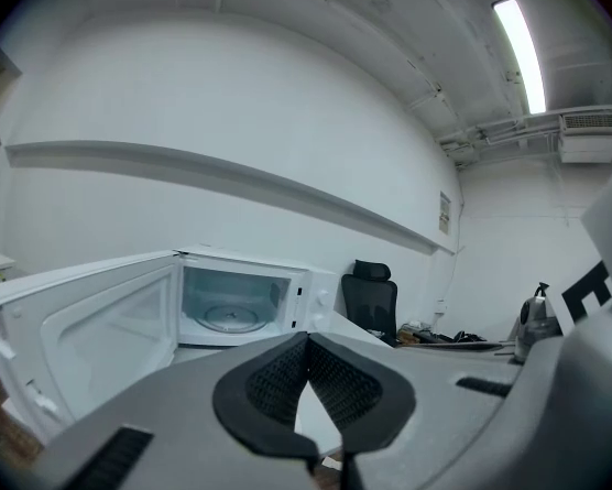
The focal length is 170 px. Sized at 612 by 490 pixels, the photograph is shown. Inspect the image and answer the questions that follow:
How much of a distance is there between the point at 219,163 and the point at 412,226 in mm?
1793

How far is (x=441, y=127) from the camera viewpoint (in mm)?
1694

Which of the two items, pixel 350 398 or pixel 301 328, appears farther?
pixel 301 328

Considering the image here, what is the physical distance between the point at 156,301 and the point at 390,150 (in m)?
1.898

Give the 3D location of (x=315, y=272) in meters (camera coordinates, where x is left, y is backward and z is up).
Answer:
(-0.025, -0.444, -0.074)

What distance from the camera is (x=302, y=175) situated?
1029mm

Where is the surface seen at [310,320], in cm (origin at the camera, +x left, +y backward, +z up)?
(-1.4, -44.3, -21.5)

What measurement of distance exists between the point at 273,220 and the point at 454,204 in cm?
290.4

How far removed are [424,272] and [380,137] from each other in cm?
180.9

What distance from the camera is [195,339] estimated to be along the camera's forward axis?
34.1cm

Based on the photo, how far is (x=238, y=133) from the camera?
84.8cm

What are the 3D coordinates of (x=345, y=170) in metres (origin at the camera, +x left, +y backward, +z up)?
(-0.288, -1.172, 0.560)

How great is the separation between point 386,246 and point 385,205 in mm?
450

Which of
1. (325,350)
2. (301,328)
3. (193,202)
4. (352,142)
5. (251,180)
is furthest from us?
(352,142)

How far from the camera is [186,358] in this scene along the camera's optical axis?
297 millimetres

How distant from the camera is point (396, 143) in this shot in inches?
57.39

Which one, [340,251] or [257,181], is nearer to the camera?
[257,181]

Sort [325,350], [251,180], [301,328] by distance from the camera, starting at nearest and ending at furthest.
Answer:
[325,350], [301,328], [251,180]

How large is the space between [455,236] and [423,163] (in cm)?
143.9

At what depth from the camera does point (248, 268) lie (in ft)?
1.301

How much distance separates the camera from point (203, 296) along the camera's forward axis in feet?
1.866

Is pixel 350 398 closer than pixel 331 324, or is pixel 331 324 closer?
pixel 350 398

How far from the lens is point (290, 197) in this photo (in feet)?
3.819
